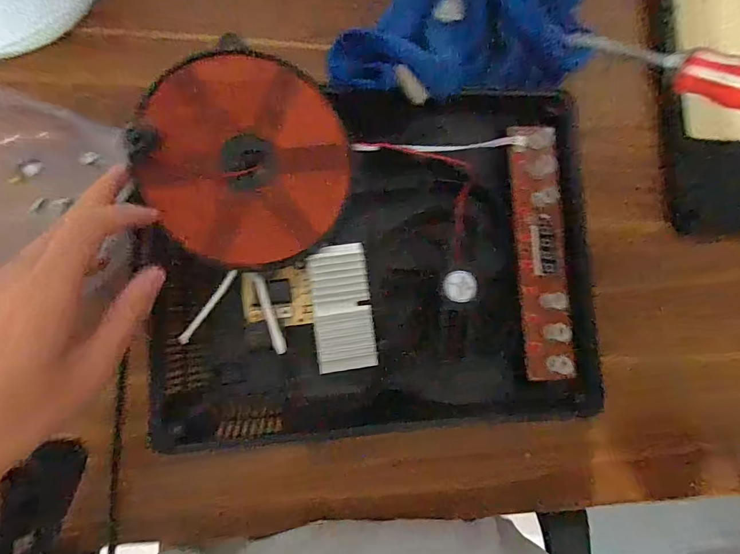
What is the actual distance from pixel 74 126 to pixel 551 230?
0.398 m

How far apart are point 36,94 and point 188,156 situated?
0.170 meters

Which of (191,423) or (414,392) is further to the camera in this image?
(414,392)

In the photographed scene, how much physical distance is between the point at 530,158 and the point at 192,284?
11.20 inches

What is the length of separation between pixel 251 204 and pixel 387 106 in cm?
13.2

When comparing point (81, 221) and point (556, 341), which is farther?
point (556, 341)

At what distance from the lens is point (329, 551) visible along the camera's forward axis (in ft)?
1.028

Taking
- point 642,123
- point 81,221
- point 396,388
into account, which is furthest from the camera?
point 642,123

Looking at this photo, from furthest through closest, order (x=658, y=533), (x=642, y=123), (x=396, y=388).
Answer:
(x=658, y=533), (x=642, y=123), (x=396, y=388)

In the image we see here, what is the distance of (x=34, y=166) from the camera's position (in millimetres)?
346

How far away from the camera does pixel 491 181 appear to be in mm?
353

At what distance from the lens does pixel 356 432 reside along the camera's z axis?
1.135 feet

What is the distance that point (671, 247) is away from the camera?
40.4 centimetres

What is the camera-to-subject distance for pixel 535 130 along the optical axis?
0.356 meters

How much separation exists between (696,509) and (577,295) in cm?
31.6

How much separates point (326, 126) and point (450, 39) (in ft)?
0.441

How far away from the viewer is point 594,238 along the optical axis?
1.512ft

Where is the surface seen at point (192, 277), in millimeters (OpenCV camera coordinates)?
(-129, 0, 311)

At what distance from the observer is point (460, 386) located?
1.184 feet

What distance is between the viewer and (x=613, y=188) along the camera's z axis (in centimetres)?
44.1

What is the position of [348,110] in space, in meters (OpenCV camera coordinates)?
(-0.017, -0.129, 0.333)

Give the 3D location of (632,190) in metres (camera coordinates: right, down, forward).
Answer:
(0.265, -0.088, 0.432)
